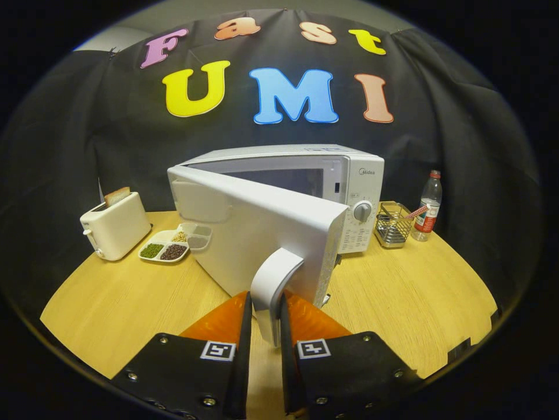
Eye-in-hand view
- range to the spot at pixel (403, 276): 11.9 in.
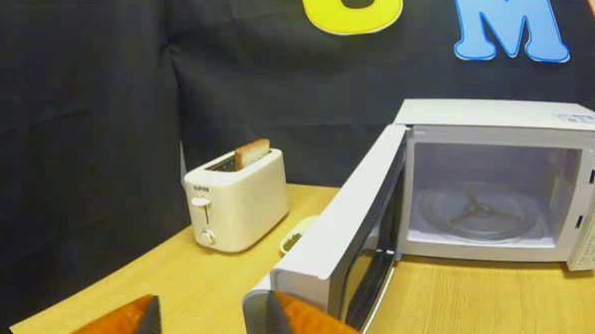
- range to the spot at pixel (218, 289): 18.7 in.
